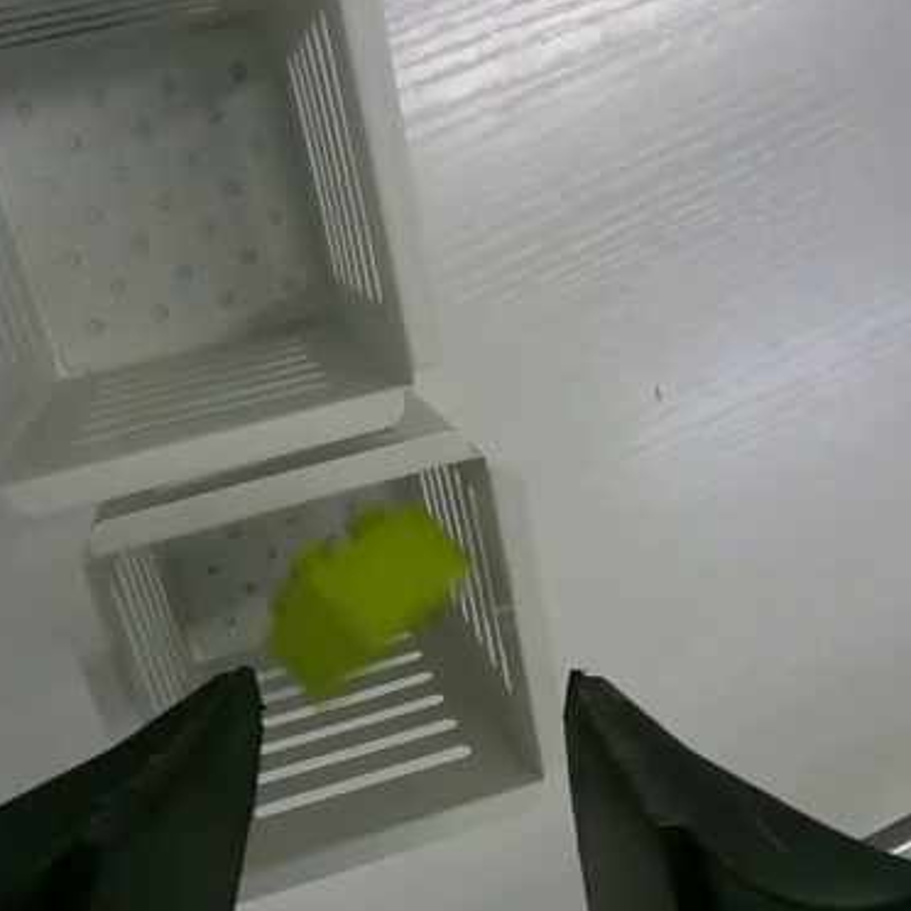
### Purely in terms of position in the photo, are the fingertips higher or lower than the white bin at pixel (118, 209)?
lower

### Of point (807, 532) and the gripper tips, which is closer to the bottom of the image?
the gripper tips

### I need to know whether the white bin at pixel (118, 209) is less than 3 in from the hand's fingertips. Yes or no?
no

